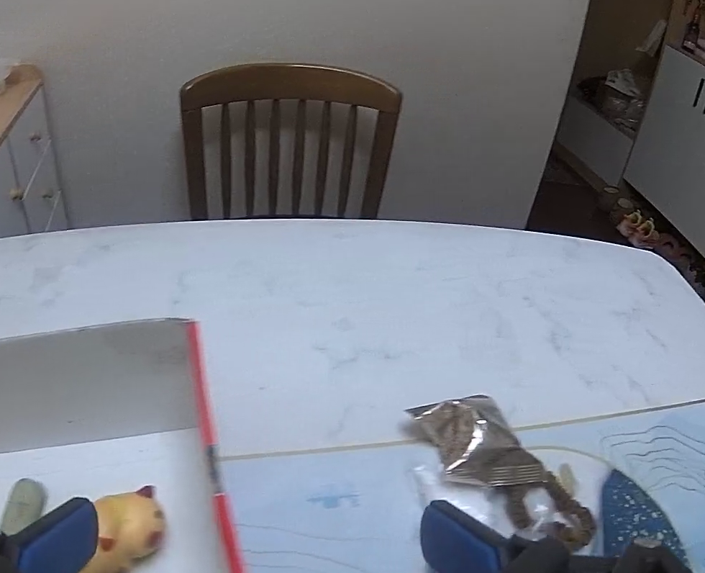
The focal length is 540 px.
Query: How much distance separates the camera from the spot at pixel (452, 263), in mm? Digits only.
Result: 596
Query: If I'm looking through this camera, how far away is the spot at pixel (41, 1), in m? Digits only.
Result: 0.855
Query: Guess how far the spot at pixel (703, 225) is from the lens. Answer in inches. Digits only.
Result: 82.0
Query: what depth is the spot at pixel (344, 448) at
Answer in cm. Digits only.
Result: 38.6
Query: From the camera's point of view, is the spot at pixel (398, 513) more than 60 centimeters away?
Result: No
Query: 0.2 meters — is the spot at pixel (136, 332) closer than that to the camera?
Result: No
